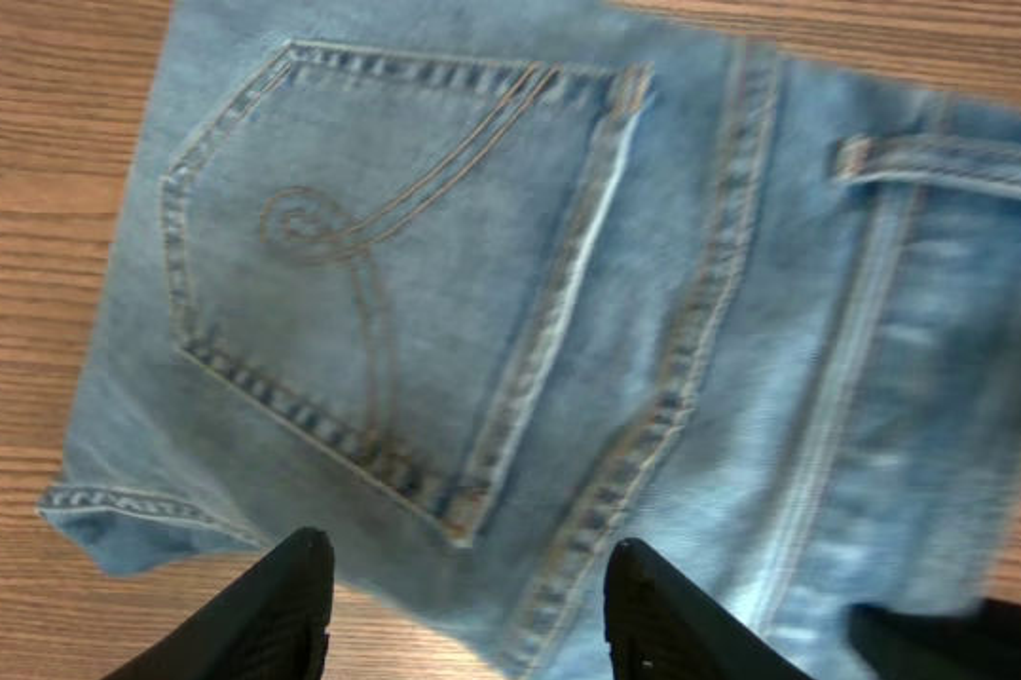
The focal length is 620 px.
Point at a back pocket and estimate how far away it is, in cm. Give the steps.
Pixel: (386, 190)
Endpoints: (169, 171), (570, 312)
Size in the image = sqrt((570 - 169)^2 + (312 - 171)^2) = 425 px
Actual size: about 18.0 cm
Distance from the camera = focal length * actual size / size in the image = 620 * 18.0 / 425 = 26.3 cm
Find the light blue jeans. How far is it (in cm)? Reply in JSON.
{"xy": [583, 278], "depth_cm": 26.0}
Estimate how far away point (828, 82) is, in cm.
26.5
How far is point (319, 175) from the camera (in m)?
0.26
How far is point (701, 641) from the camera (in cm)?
6.4
